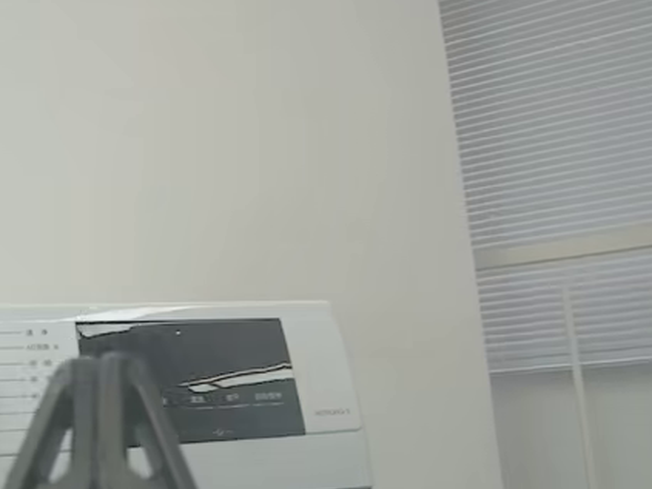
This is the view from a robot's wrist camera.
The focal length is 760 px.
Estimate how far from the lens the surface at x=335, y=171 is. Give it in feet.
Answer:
4.2 feet
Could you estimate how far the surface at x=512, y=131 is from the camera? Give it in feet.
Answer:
6.6 feet
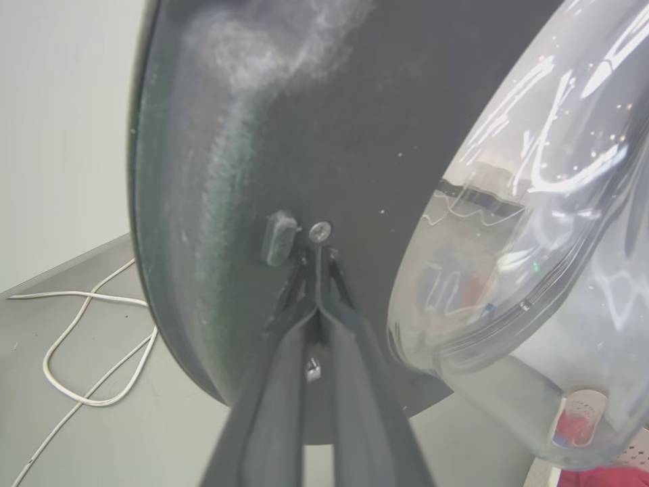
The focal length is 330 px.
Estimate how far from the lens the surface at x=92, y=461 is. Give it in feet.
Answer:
1.7 feet
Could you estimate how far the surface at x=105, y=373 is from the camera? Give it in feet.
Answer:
2.0 feet
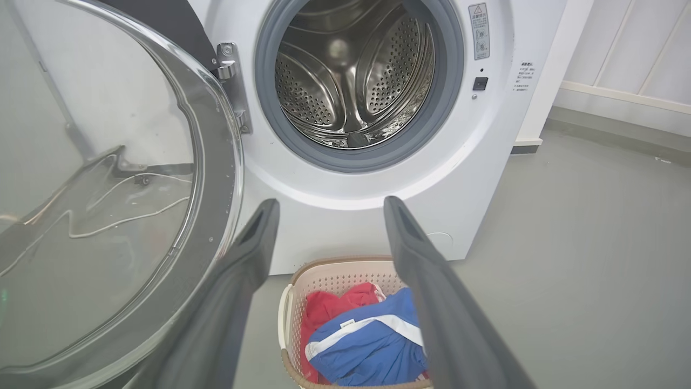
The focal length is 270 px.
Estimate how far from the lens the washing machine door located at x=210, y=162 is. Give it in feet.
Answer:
1.1 feet
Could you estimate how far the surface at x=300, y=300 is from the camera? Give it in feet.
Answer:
1.7 feet
